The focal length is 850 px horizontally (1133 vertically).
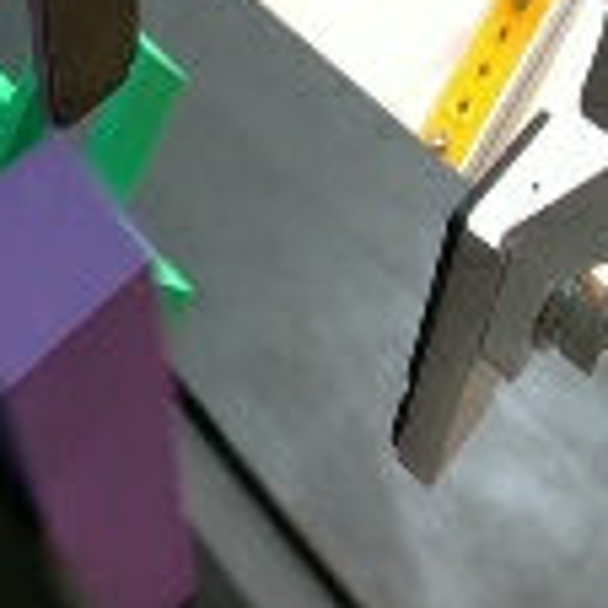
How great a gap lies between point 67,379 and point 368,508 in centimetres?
26.7

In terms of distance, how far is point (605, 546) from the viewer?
15.18 inches

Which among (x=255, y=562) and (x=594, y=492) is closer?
(x=255, y=562)

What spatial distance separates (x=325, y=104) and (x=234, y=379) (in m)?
0.17

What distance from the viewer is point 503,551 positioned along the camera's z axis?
14.90 inches

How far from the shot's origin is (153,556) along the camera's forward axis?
0.18 meters

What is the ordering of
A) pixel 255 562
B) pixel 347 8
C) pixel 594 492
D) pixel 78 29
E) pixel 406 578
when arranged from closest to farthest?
1. pixel 78 29
2. pixel 255 562
3. pixel 406 578
4. pixel 594 492
5. pixel 347 8

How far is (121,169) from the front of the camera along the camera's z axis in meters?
0.38

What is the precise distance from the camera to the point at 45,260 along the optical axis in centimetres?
13.2

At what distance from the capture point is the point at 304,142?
500 mm

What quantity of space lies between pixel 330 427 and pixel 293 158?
14.0cm

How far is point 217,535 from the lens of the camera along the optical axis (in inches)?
13.02

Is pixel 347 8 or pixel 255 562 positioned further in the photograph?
pixel 347 8

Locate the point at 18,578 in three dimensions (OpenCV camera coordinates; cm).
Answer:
(-5.0, 3.6, 14.1)

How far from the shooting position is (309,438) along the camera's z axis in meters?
0.40

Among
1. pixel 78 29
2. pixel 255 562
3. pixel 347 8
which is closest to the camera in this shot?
pixel 78 29

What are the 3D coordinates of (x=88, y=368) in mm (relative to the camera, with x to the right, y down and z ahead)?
(-35, 8, 134)

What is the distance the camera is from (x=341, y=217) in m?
0.47

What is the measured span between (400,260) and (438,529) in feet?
0.40

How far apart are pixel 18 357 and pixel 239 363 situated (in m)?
0.29

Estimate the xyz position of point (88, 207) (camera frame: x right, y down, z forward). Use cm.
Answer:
(-3.6, -1.2, 13.8)

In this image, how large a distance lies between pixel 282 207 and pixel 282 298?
50mm
